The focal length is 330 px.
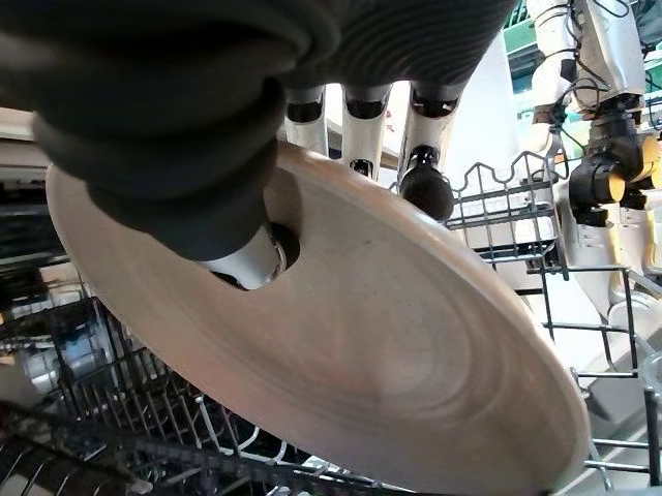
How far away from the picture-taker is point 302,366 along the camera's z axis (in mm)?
201

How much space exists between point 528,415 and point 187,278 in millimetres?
178

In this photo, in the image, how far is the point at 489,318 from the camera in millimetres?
121

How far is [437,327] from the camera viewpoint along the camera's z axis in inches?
5.28

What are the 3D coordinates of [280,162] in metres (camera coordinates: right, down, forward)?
(-0.010, -0.028, 0.091)

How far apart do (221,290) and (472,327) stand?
0.128 meters

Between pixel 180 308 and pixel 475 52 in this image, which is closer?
pixel 475 52

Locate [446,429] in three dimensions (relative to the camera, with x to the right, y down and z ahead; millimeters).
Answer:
(67, 85, 169)

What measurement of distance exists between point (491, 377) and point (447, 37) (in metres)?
0.124

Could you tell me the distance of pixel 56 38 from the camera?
41mm

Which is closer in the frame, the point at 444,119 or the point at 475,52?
the point at 475,52

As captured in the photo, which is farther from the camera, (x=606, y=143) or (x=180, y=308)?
(x=606, y=143)

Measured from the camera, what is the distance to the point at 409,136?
137 millimetres

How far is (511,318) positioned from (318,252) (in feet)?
0.234

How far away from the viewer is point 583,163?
0.739m

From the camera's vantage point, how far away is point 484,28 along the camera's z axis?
0.073 meters

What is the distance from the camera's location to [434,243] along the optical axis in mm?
88

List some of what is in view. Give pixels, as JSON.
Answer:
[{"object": "cream plate", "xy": [362, 342]}]
